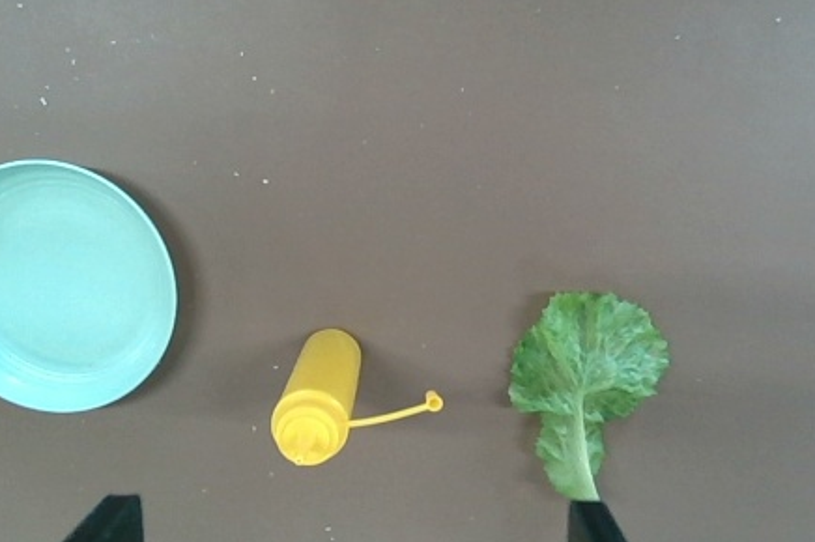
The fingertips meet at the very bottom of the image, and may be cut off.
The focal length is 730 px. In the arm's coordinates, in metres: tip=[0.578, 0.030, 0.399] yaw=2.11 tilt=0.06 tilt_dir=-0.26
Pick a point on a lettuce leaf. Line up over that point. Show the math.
Lettuce leaf: pixel (584, 372)
Spot straight below the gripper: (412, 249)
Offset right in the image ≈ 0.132 m
Offset up in the image ≈ -0.095 m
Image right, in the arm's axes = (cos(yaw), sin(yaw)) = (cos(2.11), sin(2.11)) = (-0.513, 0.858)
Image up, in the arm's axes = (-sin(yaw), cos(yaw)) = (-0.858, -0.513)
Move = offset right × image right + offset up × image up = 0.132 × (-0.513, 0.858) + (-0.095) × (-0.858, -0.513) = (0.014, 0.162) m
New position = tip + move = (0.578, 0.030) + (0.014, 0.162) = (0.592, 0.192) m
Distance to move = √(0.014² + 0.162²) = 0.163 m
Lined up before moving (within 0.02 m)? 0.163 ≥ 0.02, so no
